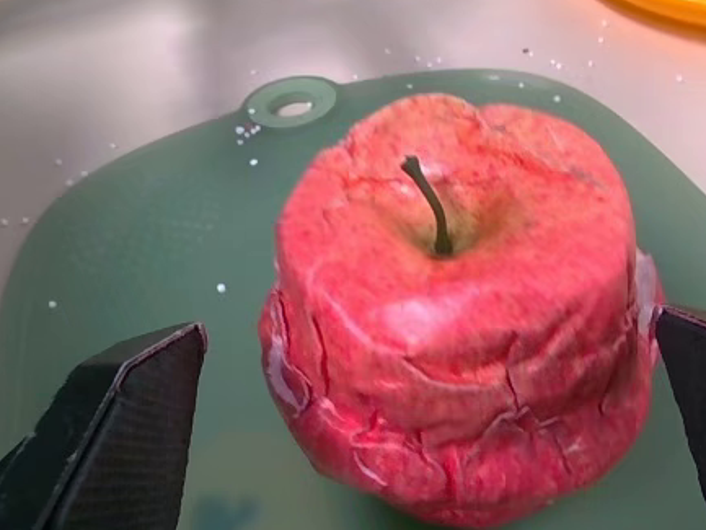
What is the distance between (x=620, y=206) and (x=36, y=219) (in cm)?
19.7

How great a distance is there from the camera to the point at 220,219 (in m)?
0.21

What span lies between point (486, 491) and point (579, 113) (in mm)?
169

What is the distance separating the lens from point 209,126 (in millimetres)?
250

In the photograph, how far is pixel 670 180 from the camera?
7.88 inches

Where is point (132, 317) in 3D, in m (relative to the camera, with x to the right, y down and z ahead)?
(-0.063, 0.015, 0.185)

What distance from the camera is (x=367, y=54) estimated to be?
27.7 centimetres

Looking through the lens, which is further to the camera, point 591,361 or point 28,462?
point 591,361

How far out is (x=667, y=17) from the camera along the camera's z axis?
0.27 m

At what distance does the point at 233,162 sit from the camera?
23.1 cm

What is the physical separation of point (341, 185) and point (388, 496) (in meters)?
0.05

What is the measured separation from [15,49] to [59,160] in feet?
0.36

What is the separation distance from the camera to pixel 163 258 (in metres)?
0.20

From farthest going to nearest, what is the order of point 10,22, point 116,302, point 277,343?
point 10,22 > point 116,302 > point 277,343

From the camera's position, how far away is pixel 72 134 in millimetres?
261

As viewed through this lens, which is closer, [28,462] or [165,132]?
[28,462]

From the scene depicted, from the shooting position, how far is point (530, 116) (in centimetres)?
11.1

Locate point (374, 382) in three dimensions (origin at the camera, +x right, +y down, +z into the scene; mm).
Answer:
(3, 18, 97)

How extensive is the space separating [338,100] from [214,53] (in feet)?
0.25

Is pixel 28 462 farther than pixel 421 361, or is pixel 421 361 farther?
pixel 421 361

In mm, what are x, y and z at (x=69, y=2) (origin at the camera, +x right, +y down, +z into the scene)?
(-151, -140, 352)

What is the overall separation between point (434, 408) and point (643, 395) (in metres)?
0.04

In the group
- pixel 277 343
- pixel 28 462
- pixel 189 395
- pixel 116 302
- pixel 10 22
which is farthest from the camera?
pixel 10 22
